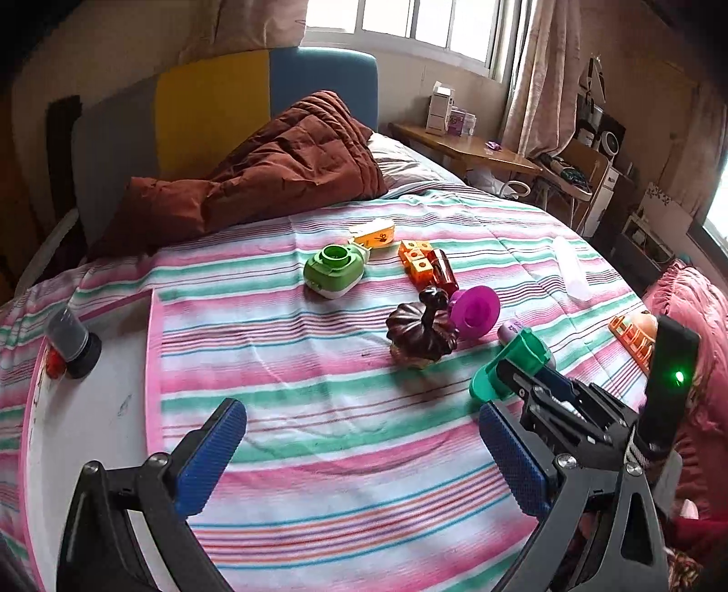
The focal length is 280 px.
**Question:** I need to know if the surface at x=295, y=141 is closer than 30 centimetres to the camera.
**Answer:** no

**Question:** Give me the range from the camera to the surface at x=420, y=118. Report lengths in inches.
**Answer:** 43.8 inches

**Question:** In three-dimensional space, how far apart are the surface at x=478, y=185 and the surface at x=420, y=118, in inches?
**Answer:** 21.1 inches

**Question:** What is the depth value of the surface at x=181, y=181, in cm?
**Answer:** 31.2 centimetres

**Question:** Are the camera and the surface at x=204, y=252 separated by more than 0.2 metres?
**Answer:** yes

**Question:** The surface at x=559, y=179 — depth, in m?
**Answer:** 1.178 metres

